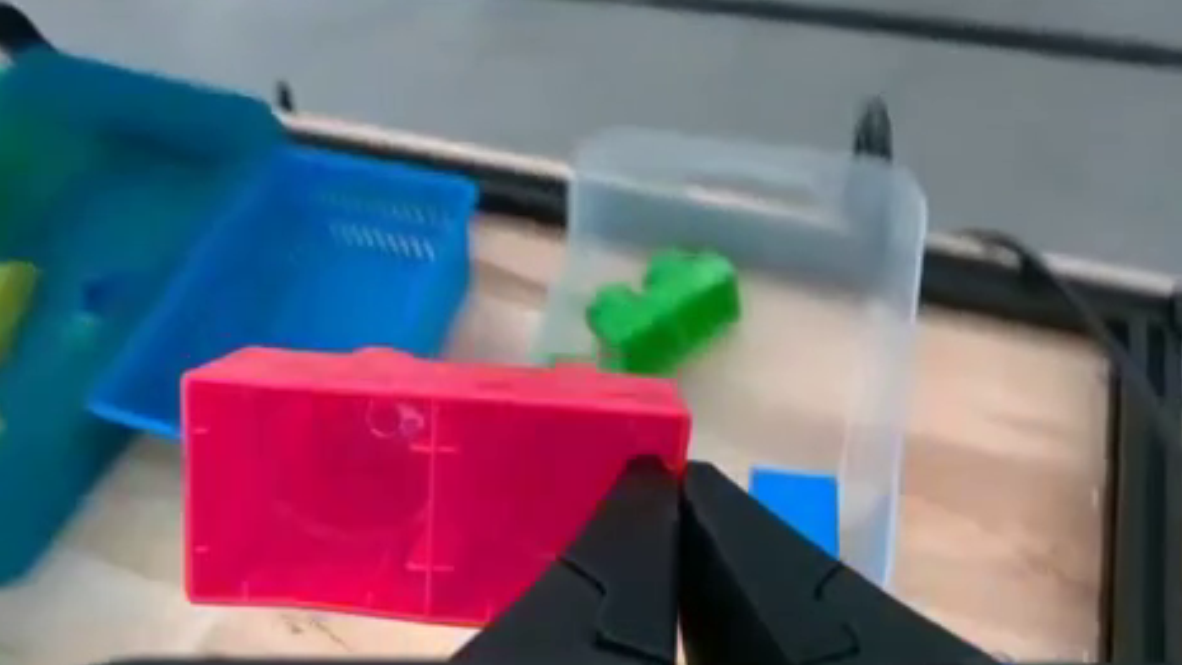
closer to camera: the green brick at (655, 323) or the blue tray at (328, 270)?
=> green brick
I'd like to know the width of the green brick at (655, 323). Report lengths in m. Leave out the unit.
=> 0.040
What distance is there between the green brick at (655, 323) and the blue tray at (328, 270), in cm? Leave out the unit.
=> 18.2
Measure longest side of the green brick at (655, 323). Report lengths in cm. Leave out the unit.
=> 6.8
